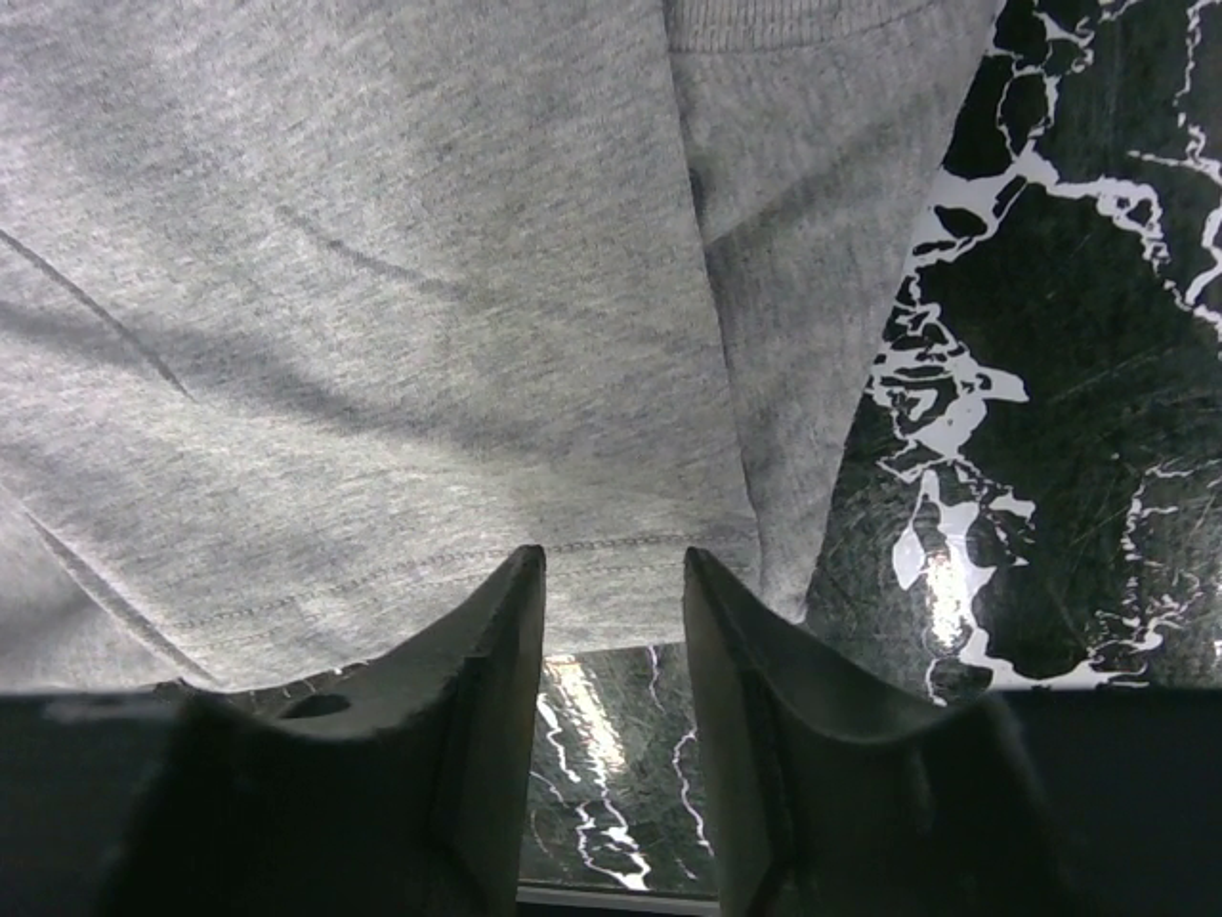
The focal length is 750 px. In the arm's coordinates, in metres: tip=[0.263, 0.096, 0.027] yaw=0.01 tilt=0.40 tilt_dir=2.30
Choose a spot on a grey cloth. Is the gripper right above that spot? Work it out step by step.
Grey cloth: at (367, 319)
Going straight down, the gripper lands at: (626, 526)
Error right in the picture ≈ -0.046 m
Error up in the picture ≈ 0.046 m
Picture right, in the arm's axes = (cos(yaw), sin(yaw)) = (cos(0.01), sin(0.01)) = (1.000, 0.010)
Picture up, in the arm's axes = (-sin(yaw), cos(yaw)) = (-0.010, 1.000)
Move = error right × picture right + error up × picture up = -0.046 × (1.000, 0.010) + 0.046 × (-0.010, 1.000) = (-0.046, 0.046) m
Goal = tip + move = (0.263, 0.096) + (-0.046, 0.046) = (0.217, 0.142) m
Length of the move = √((-0.046)² + 0.046²) = 0.065 m
Lined up (within 0.02 m)? 0.065 ≥ 0.02, so no
